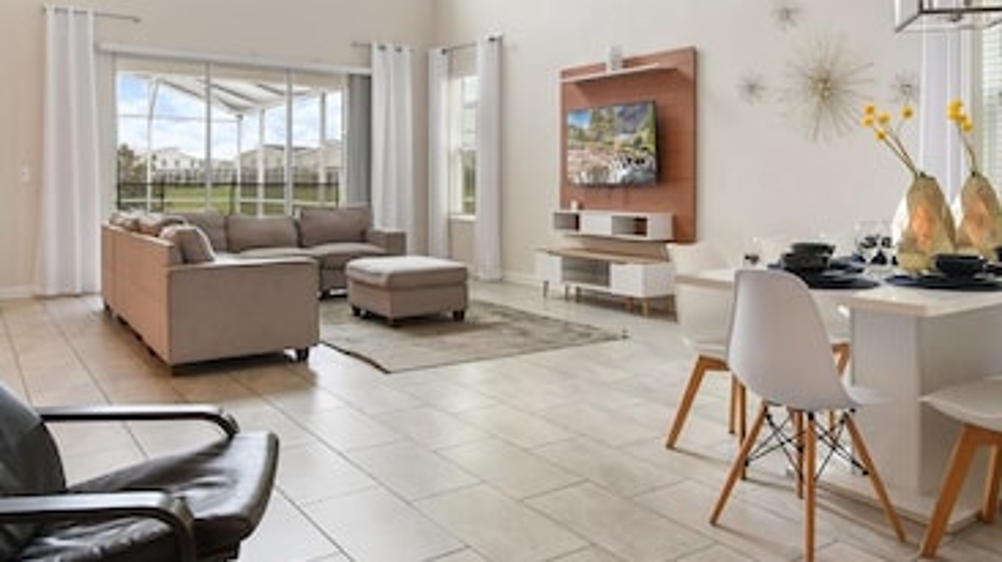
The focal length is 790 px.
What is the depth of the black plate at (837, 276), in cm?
265.0
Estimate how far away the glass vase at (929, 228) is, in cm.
295.3
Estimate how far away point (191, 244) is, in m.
4.617
